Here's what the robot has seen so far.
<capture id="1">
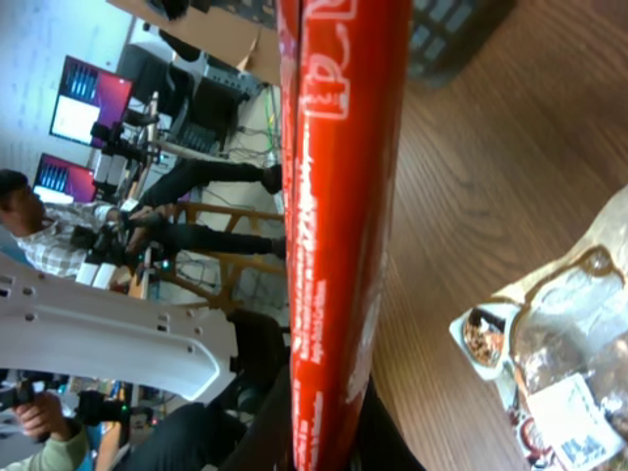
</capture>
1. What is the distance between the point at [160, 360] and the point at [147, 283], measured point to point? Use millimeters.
Around 1574 mm, point to point.
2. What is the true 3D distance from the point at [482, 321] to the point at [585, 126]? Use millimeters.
Around 170 mm, point to point.
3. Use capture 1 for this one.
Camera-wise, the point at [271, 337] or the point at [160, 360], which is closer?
That's the point at [160, 360].
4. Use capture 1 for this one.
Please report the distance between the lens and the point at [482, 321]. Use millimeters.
It's about 316 mm away.
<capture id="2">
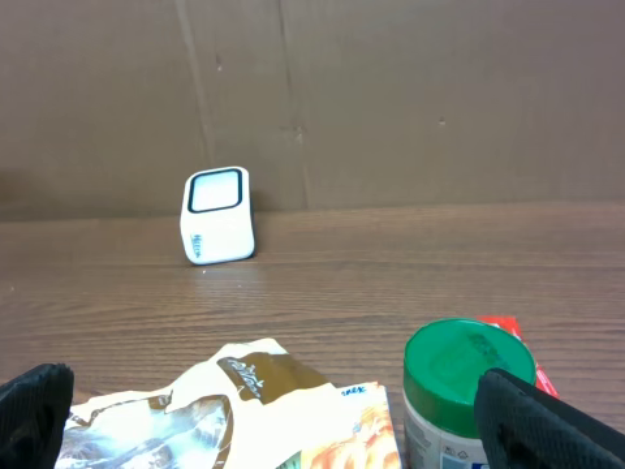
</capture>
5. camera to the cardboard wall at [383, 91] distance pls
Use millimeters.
It's roughly 558 mm from the lens.
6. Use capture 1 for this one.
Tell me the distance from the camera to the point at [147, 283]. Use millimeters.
Estimated at 1787 mm.
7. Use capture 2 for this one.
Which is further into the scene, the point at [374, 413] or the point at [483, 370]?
The point at [374, 413] is the farther one.
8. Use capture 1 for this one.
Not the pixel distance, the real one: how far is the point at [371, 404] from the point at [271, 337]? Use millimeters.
Approximately 332 mm.
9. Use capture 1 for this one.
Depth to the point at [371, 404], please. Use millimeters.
Close to 73 mm.
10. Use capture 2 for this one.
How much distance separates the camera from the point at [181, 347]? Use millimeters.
Maybe 393 mm.
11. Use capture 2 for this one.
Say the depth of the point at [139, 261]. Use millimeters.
The camera is 568 mm from the point at [139, 261].
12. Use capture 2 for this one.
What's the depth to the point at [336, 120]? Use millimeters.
It's 585 mm away.
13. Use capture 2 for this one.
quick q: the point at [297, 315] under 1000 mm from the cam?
Yep.
